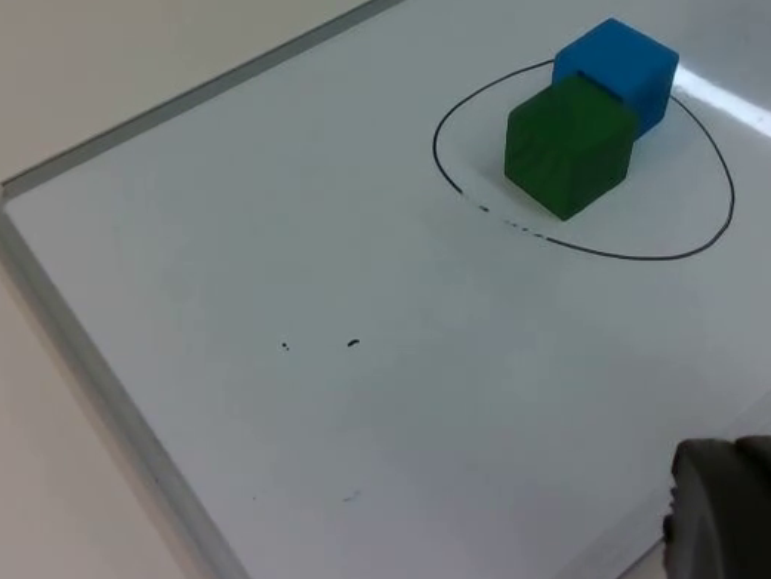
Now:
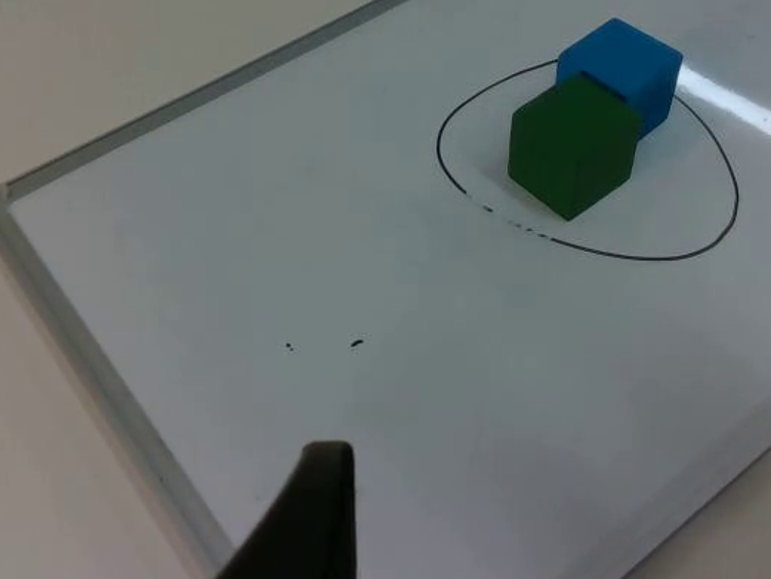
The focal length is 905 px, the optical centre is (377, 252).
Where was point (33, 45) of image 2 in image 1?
[29, 43]
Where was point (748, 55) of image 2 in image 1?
[744, 55]
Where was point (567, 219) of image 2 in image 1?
[563, 219]
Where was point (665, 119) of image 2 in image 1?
[661, 119]
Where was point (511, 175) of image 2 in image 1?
[507, 174]
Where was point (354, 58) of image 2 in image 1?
[351, 57]
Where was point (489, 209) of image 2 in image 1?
[485, 209]
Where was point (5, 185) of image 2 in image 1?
[0, 185]
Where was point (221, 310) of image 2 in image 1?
[217, 309]
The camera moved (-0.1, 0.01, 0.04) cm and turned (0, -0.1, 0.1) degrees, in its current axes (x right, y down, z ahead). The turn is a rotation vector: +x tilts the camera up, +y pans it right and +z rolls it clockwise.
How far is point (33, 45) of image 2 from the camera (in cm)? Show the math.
Match in image 1: (29, 43)
Lens distortion: small
Corrected for the turn = (29, 43) rotated by (0, 0.1, -0.1) degrees = (30, 44)
Parallax in x = 30 - 33 = -3 px, too small to triangulate
Depth ≈ 65.0 cm
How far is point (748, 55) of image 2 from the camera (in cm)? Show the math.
Match in image 1: (744, 55)
Lens distortion: small
Corrected for the turn = (744, 55) rotated by (0, 0.1, -0.1) degrees = (745, 54)
Parallax in x = 745 - 748 = -3 px, too small to triangulate
Depth ≈ 58.5 cm
